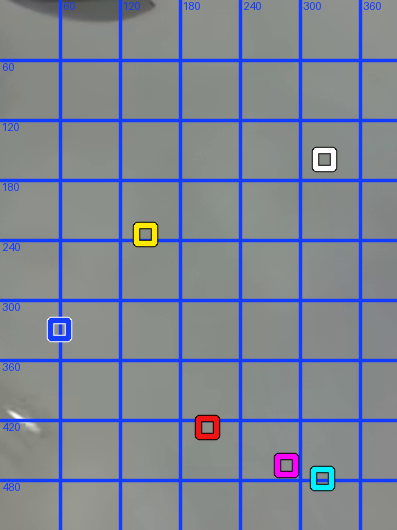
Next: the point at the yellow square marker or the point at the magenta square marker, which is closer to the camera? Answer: the point at the magenta square marker
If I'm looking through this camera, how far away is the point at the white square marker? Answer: 467 mm
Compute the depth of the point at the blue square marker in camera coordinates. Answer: 399 mm
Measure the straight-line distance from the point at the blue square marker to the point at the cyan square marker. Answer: 113 mm
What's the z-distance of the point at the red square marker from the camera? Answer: 375 mm
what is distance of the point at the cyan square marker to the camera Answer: 364 mm
